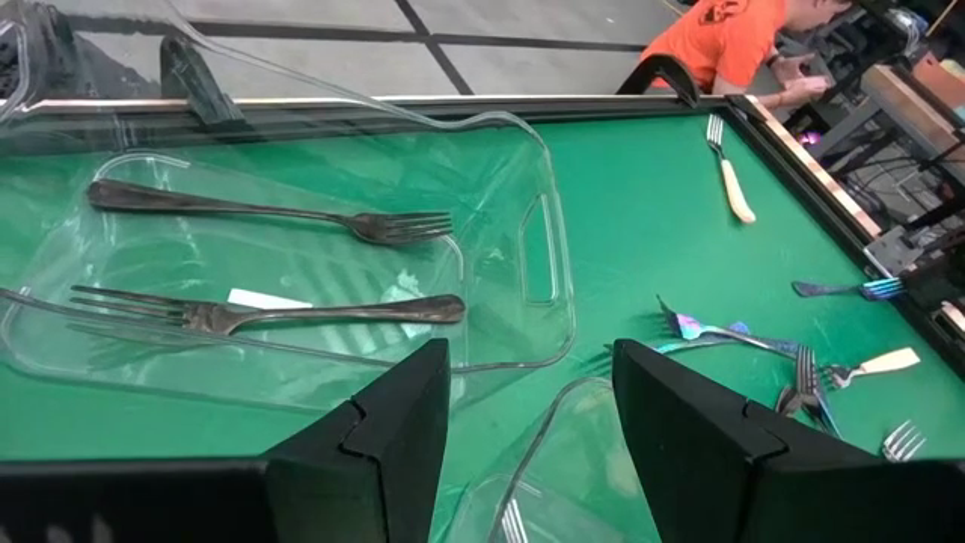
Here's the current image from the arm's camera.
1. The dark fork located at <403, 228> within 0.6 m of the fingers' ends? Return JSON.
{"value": true}
